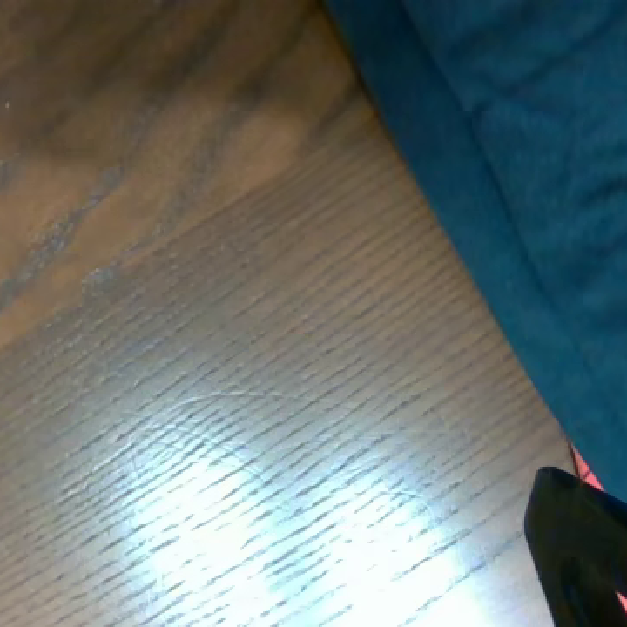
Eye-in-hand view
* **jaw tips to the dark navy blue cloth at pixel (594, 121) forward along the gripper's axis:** 9.7 cm
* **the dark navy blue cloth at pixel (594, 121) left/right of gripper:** right
